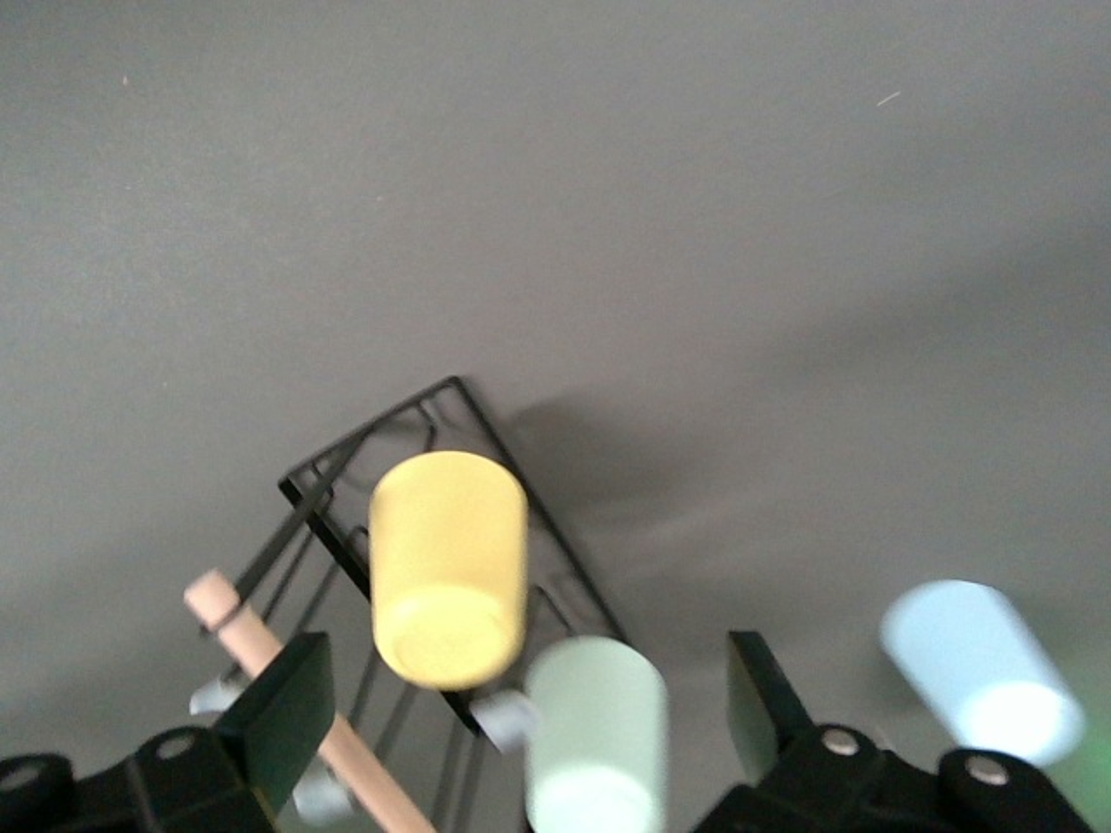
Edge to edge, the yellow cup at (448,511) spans 67 mm.
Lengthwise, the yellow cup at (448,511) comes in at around 115 mm.
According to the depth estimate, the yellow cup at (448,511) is 308 mm from the camera.
